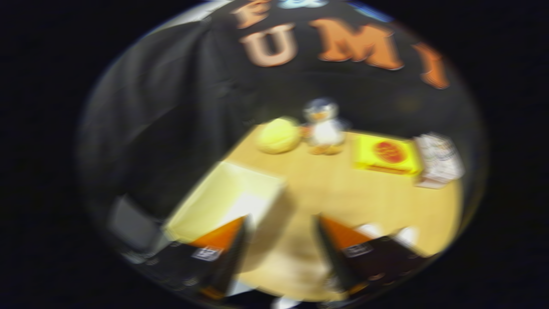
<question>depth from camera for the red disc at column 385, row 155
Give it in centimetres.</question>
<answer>approximately 39.8cm</answer>
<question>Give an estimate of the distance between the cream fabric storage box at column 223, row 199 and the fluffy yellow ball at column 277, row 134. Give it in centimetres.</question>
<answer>approximately 31.9cm</answer>
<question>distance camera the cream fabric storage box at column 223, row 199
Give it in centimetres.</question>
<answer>approximately 37.8cm</answer>
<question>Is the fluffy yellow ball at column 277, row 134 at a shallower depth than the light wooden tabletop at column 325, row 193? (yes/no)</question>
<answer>no</answer>
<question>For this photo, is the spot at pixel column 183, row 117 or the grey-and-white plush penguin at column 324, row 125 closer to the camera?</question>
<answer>the grey-and-white plush penguin at column 324, row 125</answer>
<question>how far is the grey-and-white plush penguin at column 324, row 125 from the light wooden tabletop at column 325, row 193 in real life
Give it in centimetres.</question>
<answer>approximately 26.8cm</answer>
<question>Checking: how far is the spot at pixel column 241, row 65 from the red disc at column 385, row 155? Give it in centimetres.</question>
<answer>approximately 94.4cm</answer>
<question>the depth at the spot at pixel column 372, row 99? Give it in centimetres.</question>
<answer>approximately 47.9cm</answer>
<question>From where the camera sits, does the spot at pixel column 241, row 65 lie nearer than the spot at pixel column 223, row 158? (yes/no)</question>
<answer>yes</answer>
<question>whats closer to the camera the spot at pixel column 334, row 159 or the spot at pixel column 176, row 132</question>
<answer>the spot at pixel column 334, row 159</answer>
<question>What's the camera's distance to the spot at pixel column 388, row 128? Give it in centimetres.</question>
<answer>approximately 52.9cm</answer>
